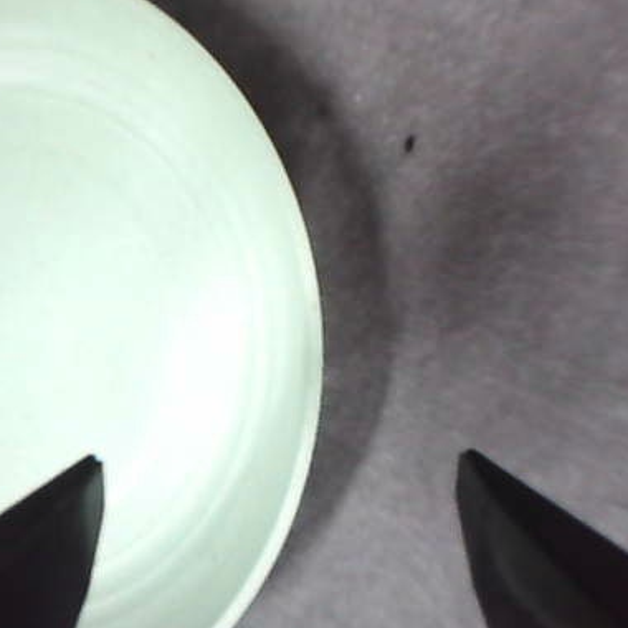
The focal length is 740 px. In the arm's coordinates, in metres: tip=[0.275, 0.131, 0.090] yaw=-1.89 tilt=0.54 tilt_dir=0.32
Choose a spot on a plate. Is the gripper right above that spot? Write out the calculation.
Plate: at (27, 258)
Going straight down, the gripper lands at: (369, 431)
Gap right in the picture ≈ -0.097 m
Gap up in the picture ≈ 0.045 m
Picture right, in the arm's axes = (cos(yaw), sin(yaw)) = (cos(-1.89), sin(-1.89)) = (-0.314, -0.949)
Picture up, in the arm's axes = (-sin(yaw), cos(yaw)) = (0.949, -0.314)
Move = gap right × picture right + gap up × picture up = -0.097 × (-0.314, -0.949) + 0.045 × (0.949, -0.314) = (0.073, 0.078) m
Target = tip + move = (0.275, 0.131) + (0.073, 0.078) = (0.348, 0.209) m
Distance to move = √(0.073² + 0.078²) = 0.107 m
Lined up (within 0.02 m)? 0.107 ≥ 0.02, so no
